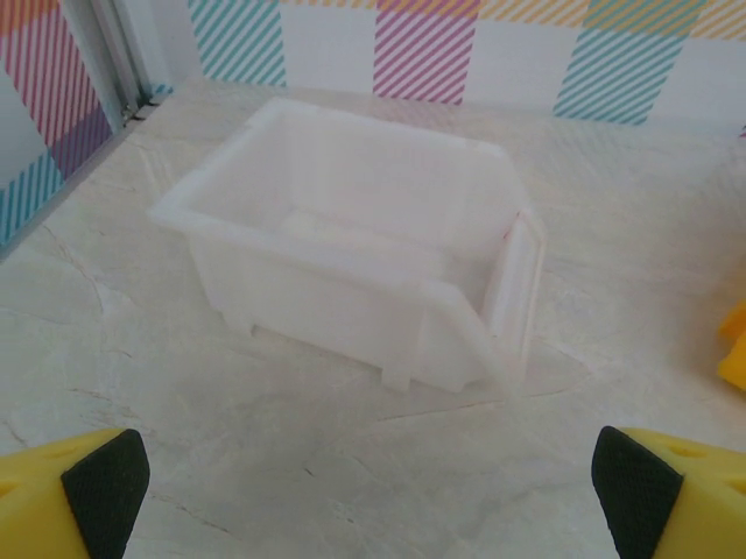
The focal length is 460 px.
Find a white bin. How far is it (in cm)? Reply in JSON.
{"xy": [374, 241], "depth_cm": 30.6}
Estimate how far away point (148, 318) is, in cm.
25.8
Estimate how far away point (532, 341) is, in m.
0.255
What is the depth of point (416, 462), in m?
0.208
